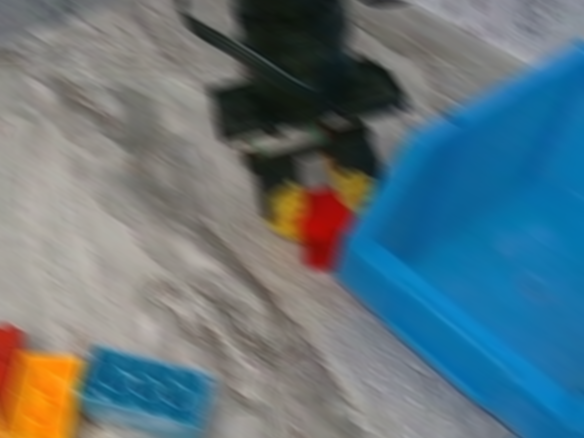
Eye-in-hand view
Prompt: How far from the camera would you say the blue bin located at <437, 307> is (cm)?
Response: 35.0 centimeters

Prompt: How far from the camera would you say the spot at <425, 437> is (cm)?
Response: 35.7 centimeters

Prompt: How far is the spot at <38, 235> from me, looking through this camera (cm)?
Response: 41.6 centimeters

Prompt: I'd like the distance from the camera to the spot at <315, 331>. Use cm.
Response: 39.6 centimeters

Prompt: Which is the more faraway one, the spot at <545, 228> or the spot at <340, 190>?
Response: The spot at <545, 228>

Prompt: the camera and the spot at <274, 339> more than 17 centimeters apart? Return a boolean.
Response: True

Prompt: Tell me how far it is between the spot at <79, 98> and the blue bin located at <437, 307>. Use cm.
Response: 33.1 centimeters

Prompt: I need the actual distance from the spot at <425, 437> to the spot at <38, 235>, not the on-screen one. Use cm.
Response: 26.3 centimeters

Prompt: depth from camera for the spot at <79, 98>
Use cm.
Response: 52.5 centimeters

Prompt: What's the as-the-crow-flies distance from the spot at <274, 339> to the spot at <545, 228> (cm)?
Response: 22.0 centimeters

